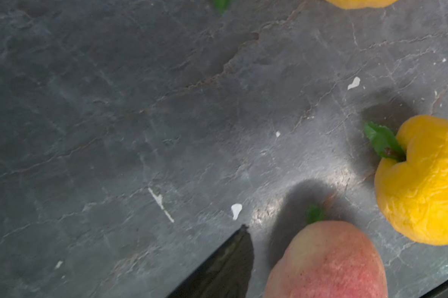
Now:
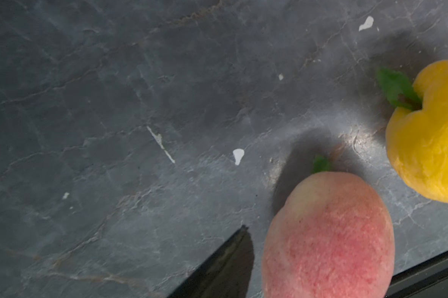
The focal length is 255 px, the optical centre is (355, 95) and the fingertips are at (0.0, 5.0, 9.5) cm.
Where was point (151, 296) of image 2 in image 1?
out of view
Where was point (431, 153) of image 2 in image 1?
[416, 203]
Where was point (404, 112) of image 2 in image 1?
[391, 163]
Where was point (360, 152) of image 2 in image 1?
[351, 199]
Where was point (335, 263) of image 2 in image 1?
out of view
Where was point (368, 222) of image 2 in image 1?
[363, 269]
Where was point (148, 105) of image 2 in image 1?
[151, 168]
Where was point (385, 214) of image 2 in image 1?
[378, 259]
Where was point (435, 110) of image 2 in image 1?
[417, 164]
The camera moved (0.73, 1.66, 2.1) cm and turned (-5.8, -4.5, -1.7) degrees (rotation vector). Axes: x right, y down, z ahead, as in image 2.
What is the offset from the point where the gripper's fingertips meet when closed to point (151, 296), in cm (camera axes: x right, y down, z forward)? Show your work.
In image 1: out of view, so can't triangulate
Depth ≈ 17.3 cm
Right of the camera ≈ -13.9 cm
Down from the camera ≈ 12.8 cm
Offset = (right, down, depth) - fingertips = (-13.9, 12.8, 17.3) - (0.0, 5.0, 9.5) = (-13.9, 7.8, 7.8) cm
Between the fingers? no
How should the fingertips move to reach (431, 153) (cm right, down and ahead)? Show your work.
In image 1: (416, 203)
Lens distortion: small, but non-square pixels can throw off triangulation
Depth ≈ 12.4 cm
Right of the camera ≈ 3.7 cm
Down from the camera ≈ 2.6 cm
Offset = (right, down, depth) - fingertips = (3.7, 2.6, 12.4) - (0.0, 5.0, 9.5) = (3.7, -2.4, 2.9) cm
Between the fingers? no
